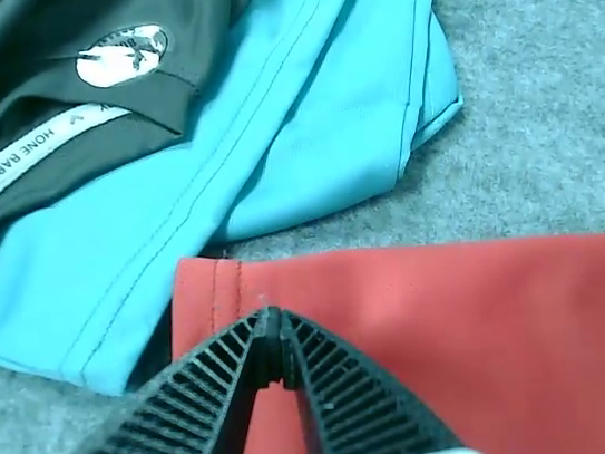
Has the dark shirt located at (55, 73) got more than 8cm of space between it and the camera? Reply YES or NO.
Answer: YES.
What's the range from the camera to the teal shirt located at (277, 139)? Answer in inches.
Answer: About 7.2in.
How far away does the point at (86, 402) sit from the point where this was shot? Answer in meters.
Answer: About 0.153m.
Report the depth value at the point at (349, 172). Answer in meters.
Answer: About 0.165m.
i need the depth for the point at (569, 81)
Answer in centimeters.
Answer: About 20.6cm.
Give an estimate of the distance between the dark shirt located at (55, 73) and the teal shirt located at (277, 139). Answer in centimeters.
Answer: About 8.7cm.
